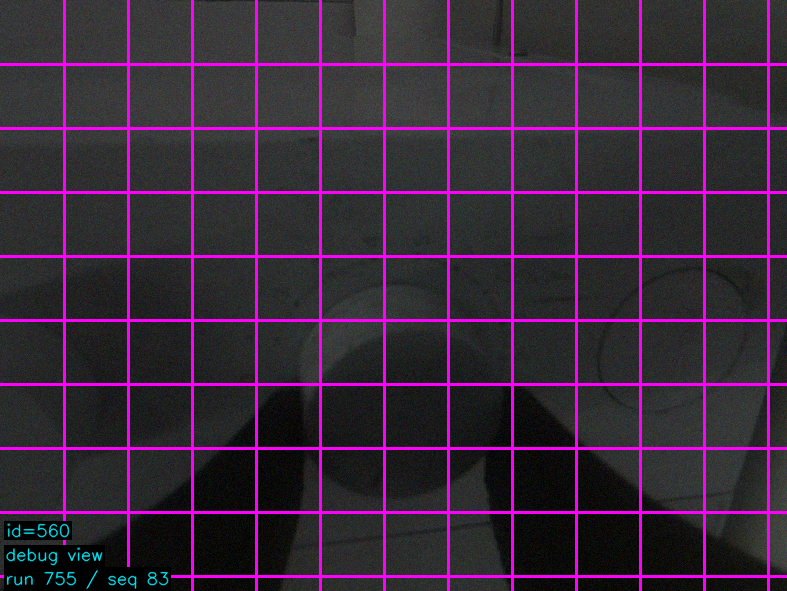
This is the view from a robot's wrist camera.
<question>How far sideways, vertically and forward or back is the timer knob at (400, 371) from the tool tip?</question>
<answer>Move the gripper 0.1 centimeters to the right, 1.9 centimeters up and 0.9 centimeters back.</answer>
